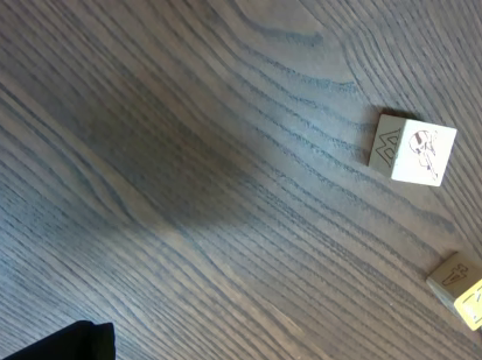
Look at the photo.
Q: To be horizontally centred in the wrist-camera photo, does the yellow-faced cube located at (463,284) need to move right or left?
A: left B: right
A: A
Q: Check this for me: is the white cube located at (411,150) narrower than 0.02m?
A: Yes B: No
A: B
Q: Is the white cube located at (411,150) down or up from the yellow-faced cube located at (463,284) as it appears in the image?
A: down B: up
A: B
Q: Which way must the white cube located at (411,150) move to be centred horizontally in the photo, right or left?
A: left B: right
A: A
